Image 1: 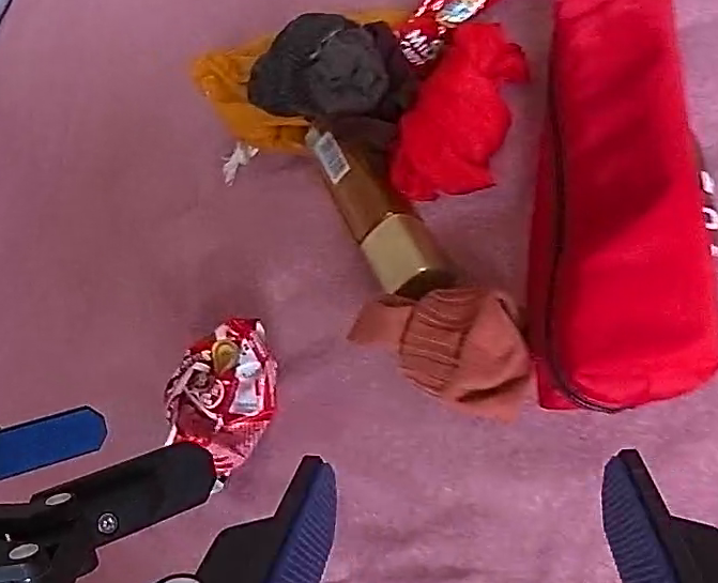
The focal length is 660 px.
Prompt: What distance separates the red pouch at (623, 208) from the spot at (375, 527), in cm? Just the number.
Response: 18.2

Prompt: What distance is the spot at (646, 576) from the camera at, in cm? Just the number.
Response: 8.6

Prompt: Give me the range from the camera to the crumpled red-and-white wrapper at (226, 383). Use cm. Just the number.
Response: 32.7

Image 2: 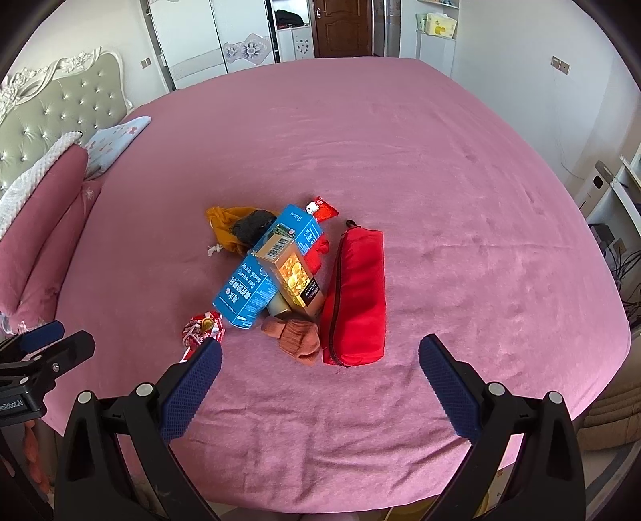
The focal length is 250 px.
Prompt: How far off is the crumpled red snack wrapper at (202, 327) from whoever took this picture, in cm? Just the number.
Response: 31.2

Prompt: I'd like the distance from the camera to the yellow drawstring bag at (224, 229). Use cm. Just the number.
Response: 41.3

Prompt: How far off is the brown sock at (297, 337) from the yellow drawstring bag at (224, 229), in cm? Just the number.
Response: 24.1

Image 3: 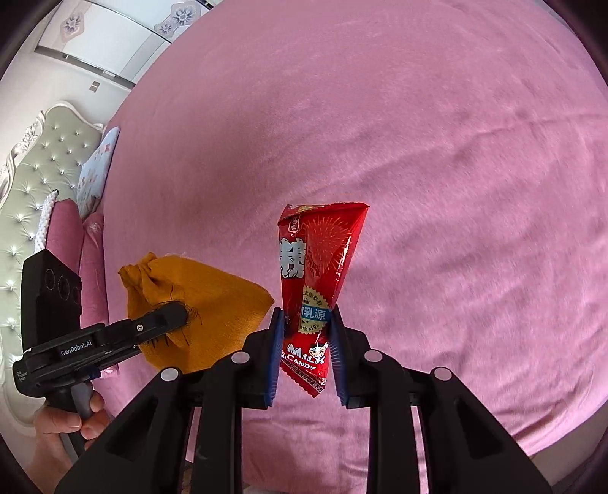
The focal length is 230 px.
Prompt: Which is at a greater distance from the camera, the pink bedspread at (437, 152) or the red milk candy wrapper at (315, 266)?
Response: pink bedspread

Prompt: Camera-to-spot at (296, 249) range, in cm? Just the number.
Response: 11.3

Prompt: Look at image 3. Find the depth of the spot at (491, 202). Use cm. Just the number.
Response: 15.7

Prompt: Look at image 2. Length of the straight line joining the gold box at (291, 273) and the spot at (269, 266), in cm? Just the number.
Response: 2.5

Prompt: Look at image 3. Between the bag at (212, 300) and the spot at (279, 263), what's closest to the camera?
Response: bag at (212, 300)

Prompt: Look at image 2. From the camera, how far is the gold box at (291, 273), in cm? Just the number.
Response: 27.3

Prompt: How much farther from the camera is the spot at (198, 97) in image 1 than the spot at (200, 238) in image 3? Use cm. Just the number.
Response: 17.0

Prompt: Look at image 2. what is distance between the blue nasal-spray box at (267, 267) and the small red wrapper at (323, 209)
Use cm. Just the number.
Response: 18.7

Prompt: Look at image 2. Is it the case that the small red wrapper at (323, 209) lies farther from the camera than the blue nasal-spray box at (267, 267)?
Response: Yes.

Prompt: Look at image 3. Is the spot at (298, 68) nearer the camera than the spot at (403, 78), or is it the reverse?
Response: spot at (403, 78)

